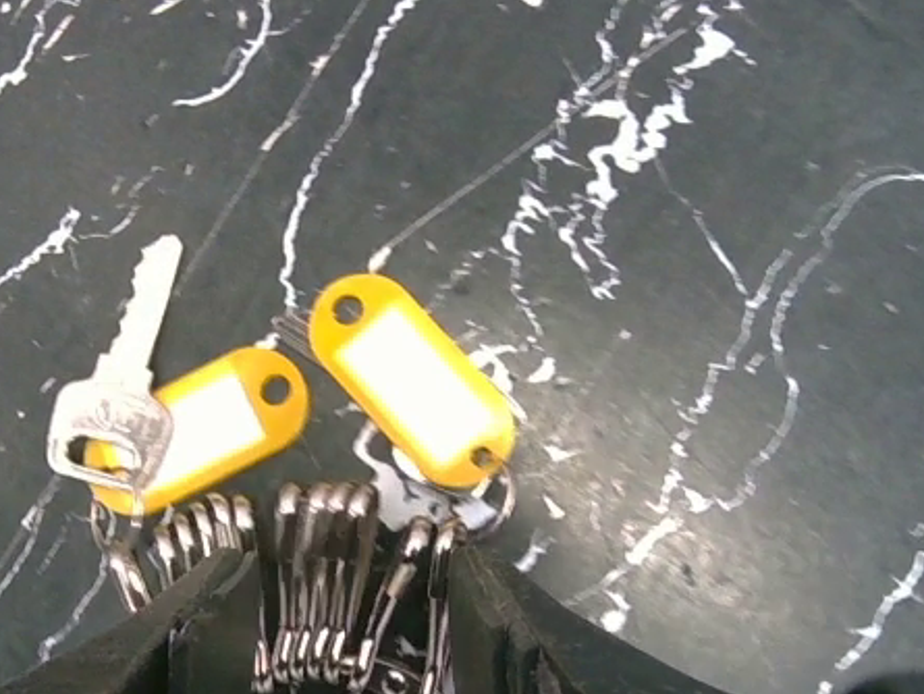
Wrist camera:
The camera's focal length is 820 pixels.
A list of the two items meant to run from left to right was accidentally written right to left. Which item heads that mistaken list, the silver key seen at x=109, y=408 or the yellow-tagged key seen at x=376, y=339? The yellow-tagged key.
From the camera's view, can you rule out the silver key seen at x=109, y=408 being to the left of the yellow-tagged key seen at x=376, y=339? No.
